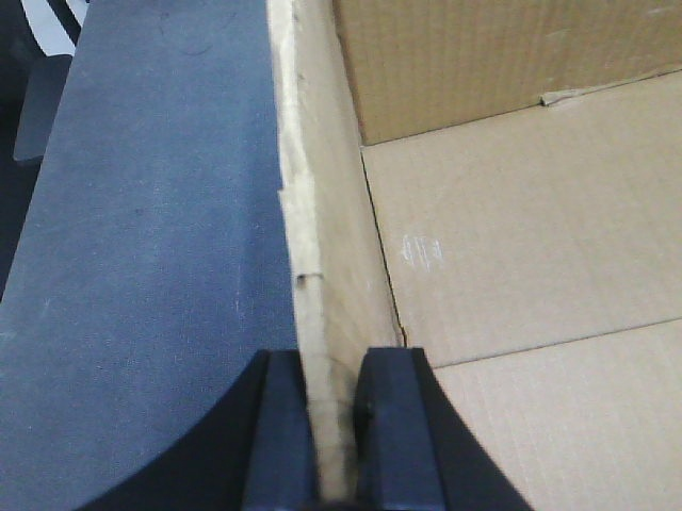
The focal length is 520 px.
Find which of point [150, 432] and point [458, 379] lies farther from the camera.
Point [150, 432].
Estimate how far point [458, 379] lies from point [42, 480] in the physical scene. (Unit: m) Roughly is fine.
0.33 m.
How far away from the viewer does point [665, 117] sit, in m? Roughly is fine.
0.31 m.
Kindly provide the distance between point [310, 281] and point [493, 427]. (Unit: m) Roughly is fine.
0.20 m.
